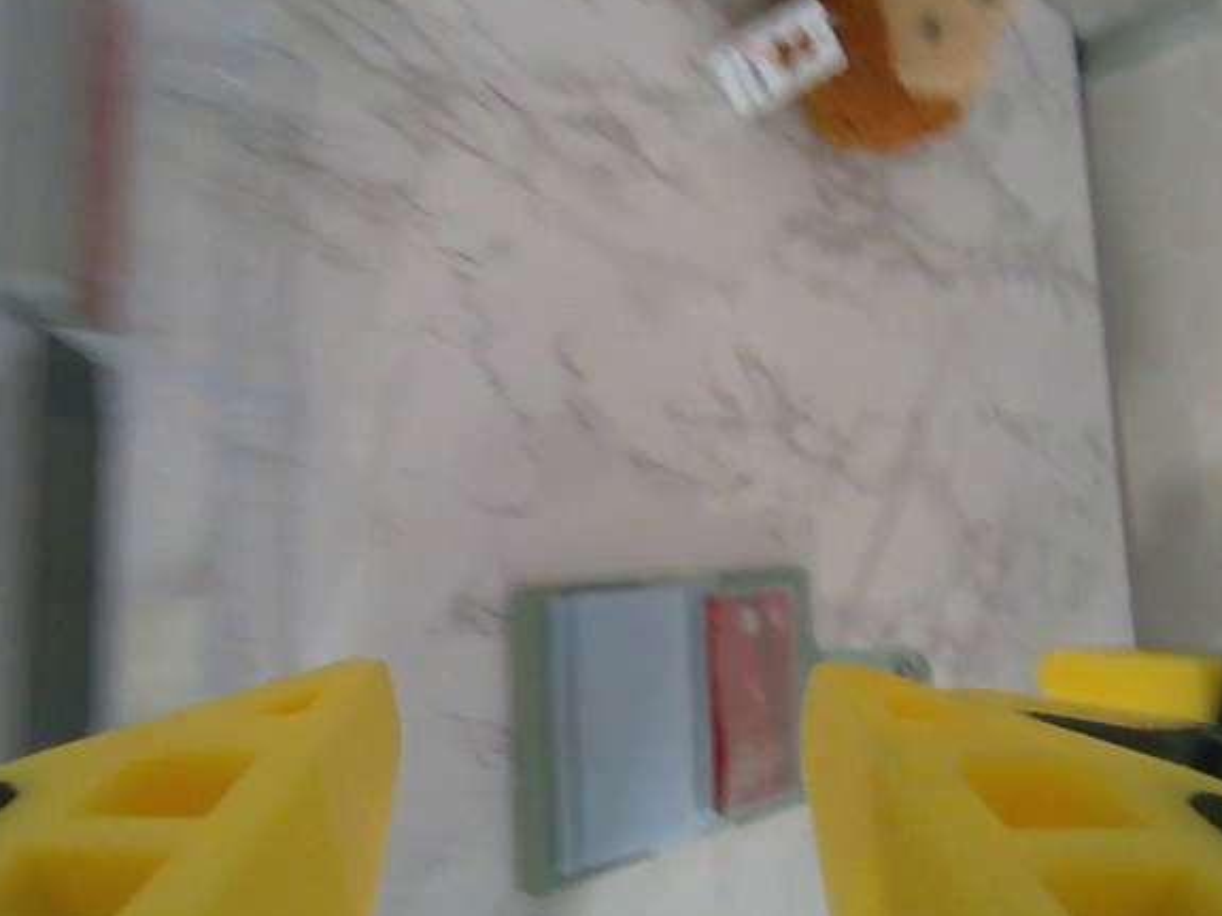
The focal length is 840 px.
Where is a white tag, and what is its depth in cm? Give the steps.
Location: (776, 52)
Opposite edges: (724, 91), (832, 23)
Span in pixels = √((832 - 724)² + (91 - 23)²) = 128 px
Actual span ≈ 5.7 cm
Depth = focal length · actual span / span in pixels = 840 · 5.7 / 128 = 37.4 cm
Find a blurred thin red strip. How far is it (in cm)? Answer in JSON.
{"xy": [103, 154], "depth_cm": 23.1}
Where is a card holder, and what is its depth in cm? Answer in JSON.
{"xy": [617, 727], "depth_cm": 30.1}
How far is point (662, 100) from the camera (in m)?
0.370
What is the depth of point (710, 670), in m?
0.334
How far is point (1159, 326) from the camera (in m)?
0.682
